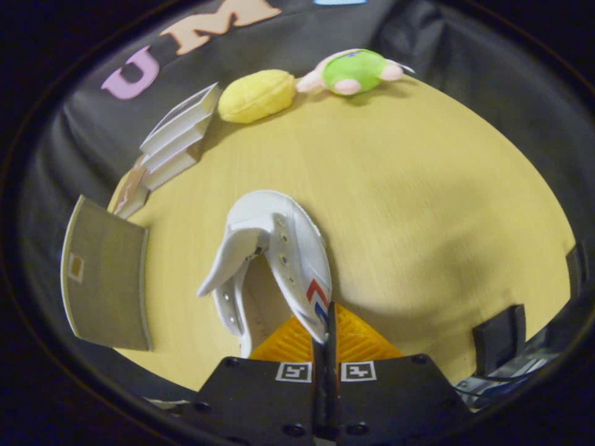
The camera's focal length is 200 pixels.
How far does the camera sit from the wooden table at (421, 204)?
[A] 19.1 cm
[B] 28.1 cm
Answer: A
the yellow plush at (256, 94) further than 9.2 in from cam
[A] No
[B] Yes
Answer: B
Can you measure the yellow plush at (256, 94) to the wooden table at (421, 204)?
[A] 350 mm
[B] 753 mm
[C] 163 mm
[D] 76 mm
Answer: A
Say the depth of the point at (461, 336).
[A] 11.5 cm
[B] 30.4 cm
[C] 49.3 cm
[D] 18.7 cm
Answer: A
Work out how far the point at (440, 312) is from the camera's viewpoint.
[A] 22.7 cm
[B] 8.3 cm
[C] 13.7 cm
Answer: C
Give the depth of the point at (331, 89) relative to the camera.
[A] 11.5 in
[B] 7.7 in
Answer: A
